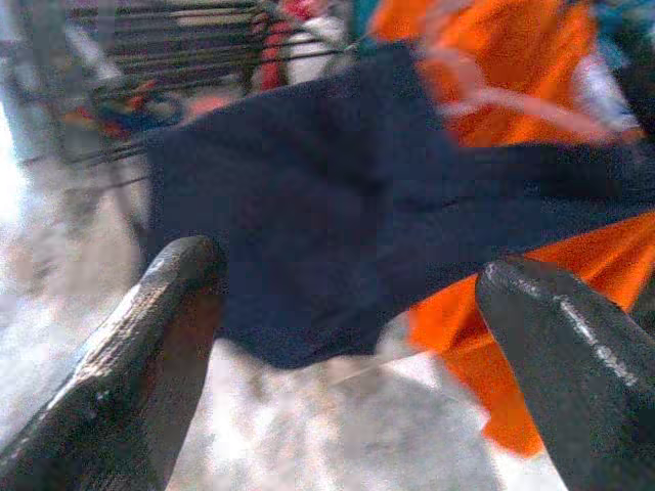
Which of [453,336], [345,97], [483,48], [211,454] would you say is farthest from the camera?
[211,454]

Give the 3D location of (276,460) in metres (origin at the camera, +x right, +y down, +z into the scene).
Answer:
(-0.101, 0.399, 0.756)

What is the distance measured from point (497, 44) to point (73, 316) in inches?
37.52

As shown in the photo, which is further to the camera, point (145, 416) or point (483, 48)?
point (483, 48)

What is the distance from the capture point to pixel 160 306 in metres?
0.07

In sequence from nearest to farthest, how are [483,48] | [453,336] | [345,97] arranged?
[345,97] < [483,48] < [453,336]

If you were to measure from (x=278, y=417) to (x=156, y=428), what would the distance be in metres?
0.81

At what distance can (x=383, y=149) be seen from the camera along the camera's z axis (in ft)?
0.88

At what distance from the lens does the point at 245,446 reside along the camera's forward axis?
766 mm

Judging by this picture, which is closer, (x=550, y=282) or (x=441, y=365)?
(x=550, y=282)

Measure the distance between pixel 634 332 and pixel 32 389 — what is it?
98.3 cm

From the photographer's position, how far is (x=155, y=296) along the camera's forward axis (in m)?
0.07

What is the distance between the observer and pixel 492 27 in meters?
0.39

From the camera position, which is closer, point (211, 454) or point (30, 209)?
point (211, 454)

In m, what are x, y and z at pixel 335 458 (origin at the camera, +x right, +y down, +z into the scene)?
(0.006, 0.405, 0.774)

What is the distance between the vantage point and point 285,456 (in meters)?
0.76

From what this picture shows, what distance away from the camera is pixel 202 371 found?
86 millimetres

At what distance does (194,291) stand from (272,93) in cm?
20.8

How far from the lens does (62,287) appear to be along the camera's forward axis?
3.117 ft

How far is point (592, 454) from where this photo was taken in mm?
67

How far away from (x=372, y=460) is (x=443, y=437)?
0.16 m

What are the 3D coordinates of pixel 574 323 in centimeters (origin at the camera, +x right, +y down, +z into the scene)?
(4.1, 1.4, 7.0)

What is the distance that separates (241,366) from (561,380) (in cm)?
87.4
